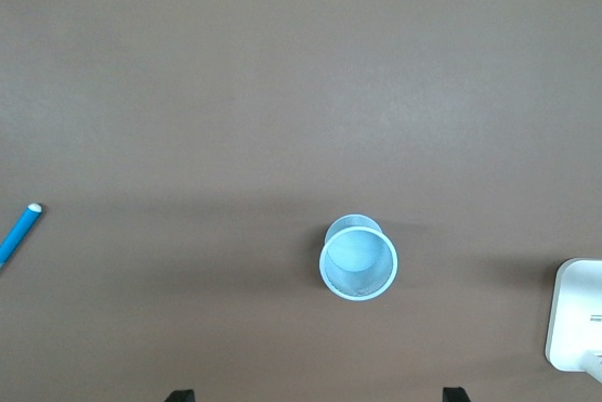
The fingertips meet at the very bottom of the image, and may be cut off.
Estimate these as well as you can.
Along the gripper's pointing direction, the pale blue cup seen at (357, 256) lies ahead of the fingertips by 41.4 centimetres.
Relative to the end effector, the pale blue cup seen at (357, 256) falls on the right.
